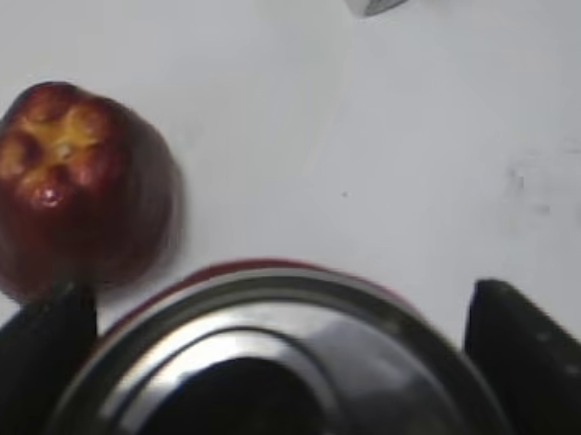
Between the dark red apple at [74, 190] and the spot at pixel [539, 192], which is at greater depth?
the spot at pixel [539, 192]
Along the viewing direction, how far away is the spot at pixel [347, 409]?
3.6 inches
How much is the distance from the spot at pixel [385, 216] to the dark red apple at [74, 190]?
5.6 inches
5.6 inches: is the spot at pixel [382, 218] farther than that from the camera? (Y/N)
Y
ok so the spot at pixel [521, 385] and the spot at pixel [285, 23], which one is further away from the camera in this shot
the spot at pixel [285, 23]
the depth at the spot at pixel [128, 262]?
10.8 inches
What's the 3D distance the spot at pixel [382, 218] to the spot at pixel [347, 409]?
9.8 inches
